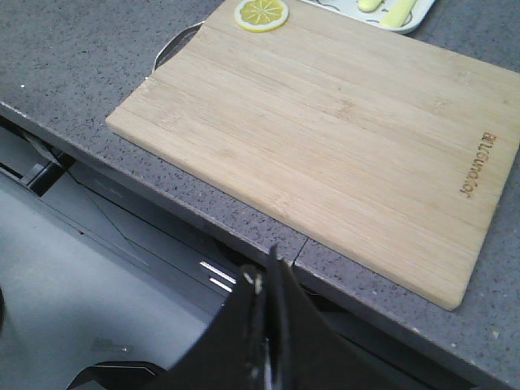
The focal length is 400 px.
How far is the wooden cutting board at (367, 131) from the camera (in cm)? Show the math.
Real size: about 32.0 cm
Edge pixels: (192, 40), (497, 199)
Size in the image = sqrt((497 - 192)^2 + (199 - 40)^2) = 344 px
Depth = focal length * real size / size in the image = 400 * 32.0 / 344 = 37.2 cm
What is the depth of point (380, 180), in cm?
32.4
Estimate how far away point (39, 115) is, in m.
0.400
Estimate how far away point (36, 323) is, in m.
1.124
